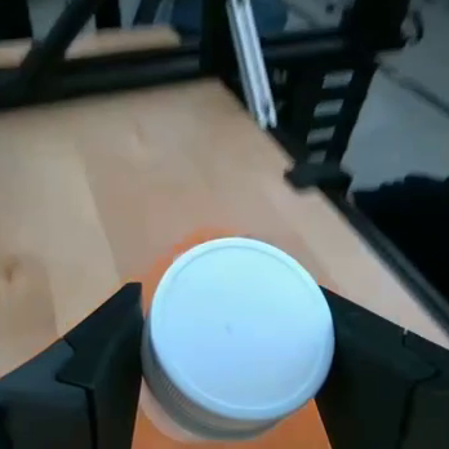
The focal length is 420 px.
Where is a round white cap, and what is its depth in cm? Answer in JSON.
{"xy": [240, 321], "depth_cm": 7.4}
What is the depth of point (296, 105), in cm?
53.2
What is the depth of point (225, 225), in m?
0.317
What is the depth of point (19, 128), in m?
0.403
